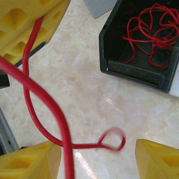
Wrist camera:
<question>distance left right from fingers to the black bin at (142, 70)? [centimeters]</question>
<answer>right: 6.7 cm</answer>
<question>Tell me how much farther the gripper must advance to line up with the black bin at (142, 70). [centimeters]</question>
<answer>14.1 cm</answer>
